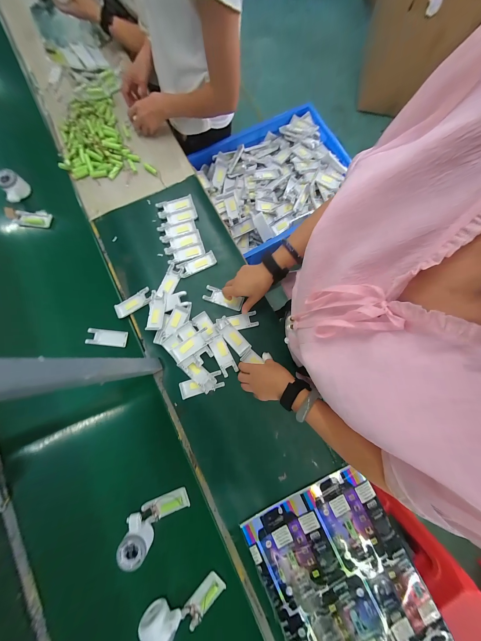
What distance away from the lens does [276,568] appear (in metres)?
0.457

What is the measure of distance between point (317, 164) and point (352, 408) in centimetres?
78.0

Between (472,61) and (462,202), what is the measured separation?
0.104 meters

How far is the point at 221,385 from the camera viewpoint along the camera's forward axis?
0.512 m

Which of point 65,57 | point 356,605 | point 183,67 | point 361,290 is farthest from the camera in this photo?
point 65,57

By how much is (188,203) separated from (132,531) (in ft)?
2.688

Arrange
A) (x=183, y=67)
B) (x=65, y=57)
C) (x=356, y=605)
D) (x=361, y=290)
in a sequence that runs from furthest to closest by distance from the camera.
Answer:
(x=65, y=57), (x=183, y=67), (x=356, y=605), (x=361, y=290)

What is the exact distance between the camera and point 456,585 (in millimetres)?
708

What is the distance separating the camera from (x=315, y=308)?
262 millimetres

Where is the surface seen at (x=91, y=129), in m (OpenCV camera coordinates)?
(-0.465, -0.596, 0.645)

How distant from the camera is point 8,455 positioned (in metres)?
0.512

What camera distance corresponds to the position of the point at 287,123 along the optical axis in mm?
715

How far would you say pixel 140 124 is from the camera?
2.101ft

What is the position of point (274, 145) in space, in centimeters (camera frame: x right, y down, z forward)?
(11.9, -61.7, 73.2)

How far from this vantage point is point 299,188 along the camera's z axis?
2.207 feet

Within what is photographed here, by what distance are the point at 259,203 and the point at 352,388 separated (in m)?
0.630

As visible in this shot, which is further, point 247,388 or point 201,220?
point 201,220

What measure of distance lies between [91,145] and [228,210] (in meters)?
0.455

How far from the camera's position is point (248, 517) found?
475 millimetres

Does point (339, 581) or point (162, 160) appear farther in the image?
point (162, 160)

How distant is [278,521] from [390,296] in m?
0.566

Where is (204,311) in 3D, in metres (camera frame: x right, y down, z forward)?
(-0.094, -0.024, 0.545)

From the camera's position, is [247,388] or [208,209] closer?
[247,388]
